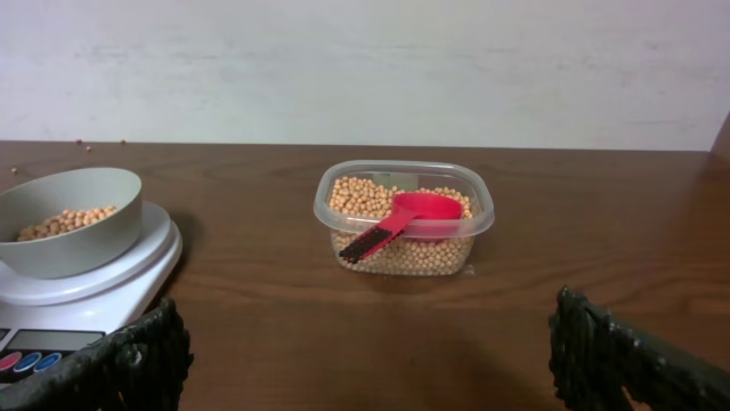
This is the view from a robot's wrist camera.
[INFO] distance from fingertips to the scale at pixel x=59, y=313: 30 cm
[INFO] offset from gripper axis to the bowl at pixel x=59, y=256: left 22 cm / down 8 cm
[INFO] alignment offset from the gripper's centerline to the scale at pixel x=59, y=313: left 23 cm / down 12 cm
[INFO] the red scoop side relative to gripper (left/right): right
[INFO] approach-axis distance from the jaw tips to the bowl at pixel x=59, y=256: 15 cm
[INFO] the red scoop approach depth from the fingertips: 24 cm
